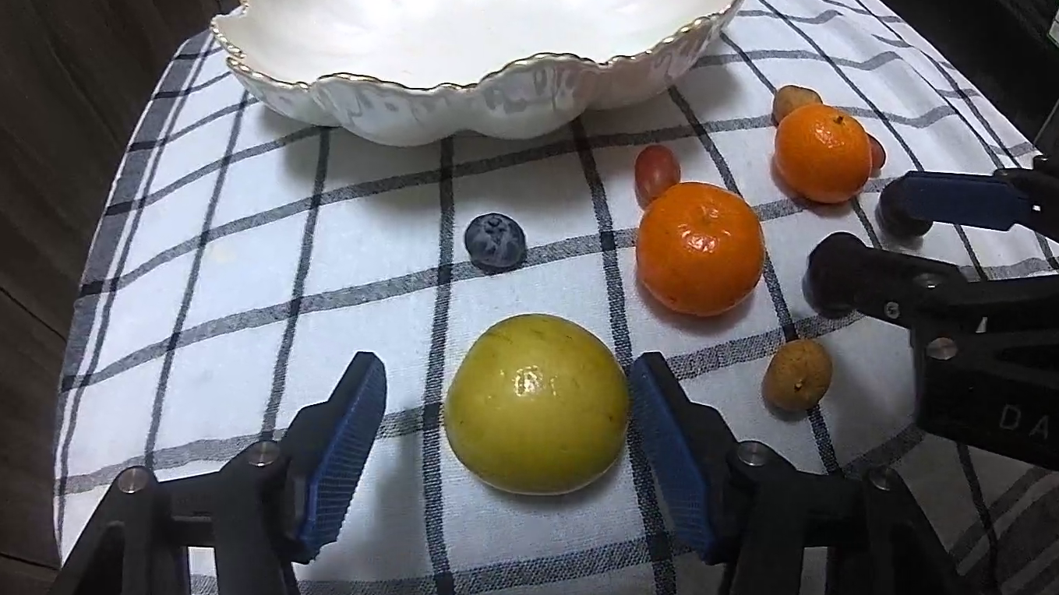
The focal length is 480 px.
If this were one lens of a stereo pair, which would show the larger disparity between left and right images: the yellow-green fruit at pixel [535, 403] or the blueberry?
The yellow-green fruit
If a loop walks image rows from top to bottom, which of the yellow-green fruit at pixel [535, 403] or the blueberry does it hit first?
The blueberry
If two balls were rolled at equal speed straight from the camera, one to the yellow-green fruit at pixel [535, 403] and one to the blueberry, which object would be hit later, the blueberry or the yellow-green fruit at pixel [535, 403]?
The blueberry
